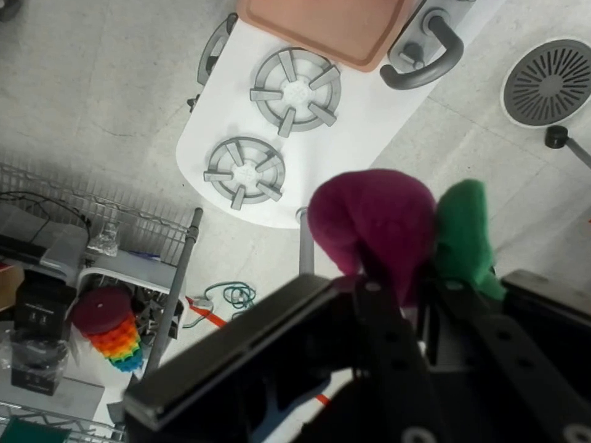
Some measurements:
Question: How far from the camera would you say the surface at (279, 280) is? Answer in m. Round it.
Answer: Around 1.63 meters

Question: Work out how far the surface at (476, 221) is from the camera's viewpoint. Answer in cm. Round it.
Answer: Around 13 centimeters

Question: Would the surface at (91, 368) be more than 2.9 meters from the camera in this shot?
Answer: No

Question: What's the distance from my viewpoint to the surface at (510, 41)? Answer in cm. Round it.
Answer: Around 105 centimeters

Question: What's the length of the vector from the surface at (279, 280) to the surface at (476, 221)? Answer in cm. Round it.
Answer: Around 152 centimeters

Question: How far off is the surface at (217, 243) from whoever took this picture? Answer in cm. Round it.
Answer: Around 152 centimeters

